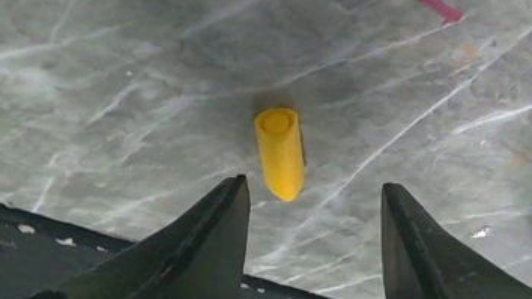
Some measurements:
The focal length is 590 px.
A grasp on the yellow cap requires a jaw opening of about 0.5 inches.
